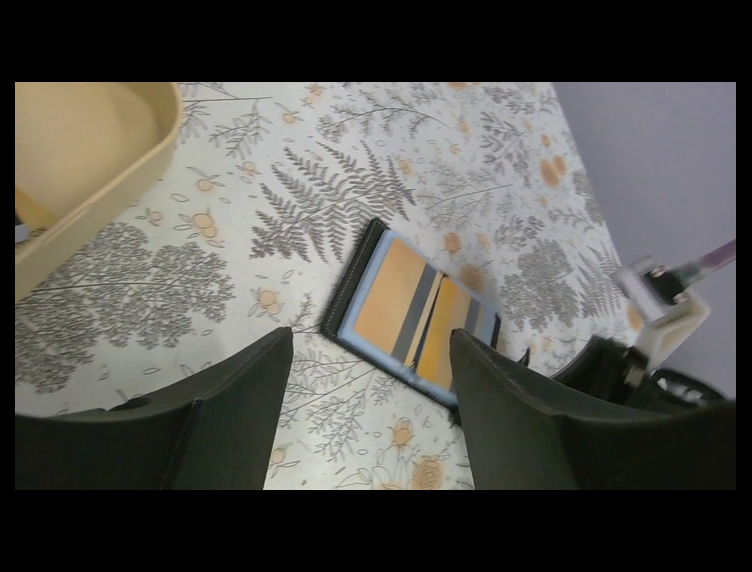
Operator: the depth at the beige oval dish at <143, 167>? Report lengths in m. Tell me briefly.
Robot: Depth: 0.171 m.
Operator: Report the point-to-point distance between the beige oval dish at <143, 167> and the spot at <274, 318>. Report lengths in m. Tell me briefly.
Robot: That's roughly 0.105 m.
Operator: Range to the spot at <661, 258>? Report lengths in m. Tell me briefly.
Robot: Its depth is about 0.530 m.
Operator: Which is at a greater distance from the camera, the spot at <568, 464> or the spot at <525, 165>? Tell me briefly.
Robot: The spot at <525, 165>, I'd say.
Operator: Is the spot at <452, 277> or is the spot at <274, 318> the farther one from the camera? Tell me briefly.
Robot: Looks like the spot at <452, 277>.
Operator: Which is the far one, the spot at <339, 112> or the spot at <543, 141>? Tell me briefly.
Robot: That's the spot at <543, 141>.
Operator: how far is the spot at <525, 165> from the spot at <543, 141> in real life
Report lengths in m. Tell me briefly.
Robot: Roughly 0.076 m in a straight line.
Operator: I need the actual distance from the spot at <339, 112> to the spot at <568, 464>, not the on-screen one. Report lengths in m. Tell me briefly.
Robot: Somewhere around 0.301 m.
